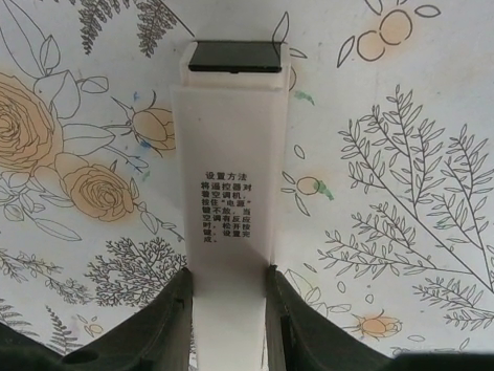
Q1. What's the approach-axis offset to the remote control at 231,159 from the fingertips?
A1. 9 mm

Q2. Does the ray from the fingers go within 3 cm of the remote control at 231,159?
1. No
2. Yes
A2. 1

